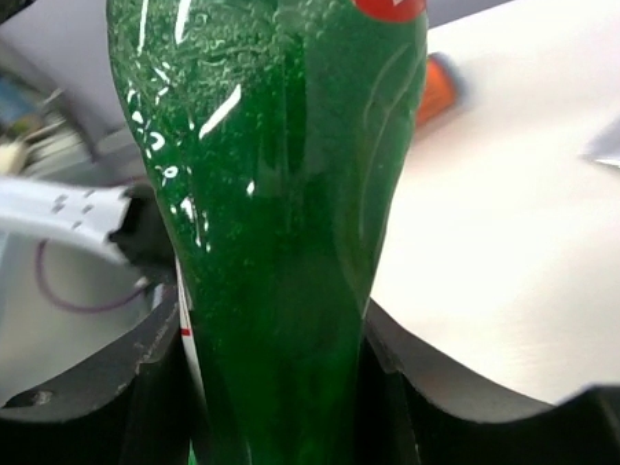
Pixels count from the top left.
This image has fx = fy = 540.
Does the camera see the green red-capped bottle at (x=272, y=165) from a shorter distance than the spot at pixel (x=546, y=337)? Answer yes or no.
yes
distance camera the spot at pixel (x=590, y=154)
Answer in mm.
roughly 496 mm
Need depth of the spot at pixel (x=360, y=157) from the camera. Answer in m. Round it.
roughly 0.08 m
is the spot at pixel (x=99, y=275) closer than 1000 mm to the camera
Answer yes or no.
yes
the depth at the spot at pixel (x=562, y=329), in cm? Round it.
roughly 44 cm
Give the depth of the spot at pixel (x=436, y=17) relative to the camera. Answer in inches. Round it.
roughly 27 in
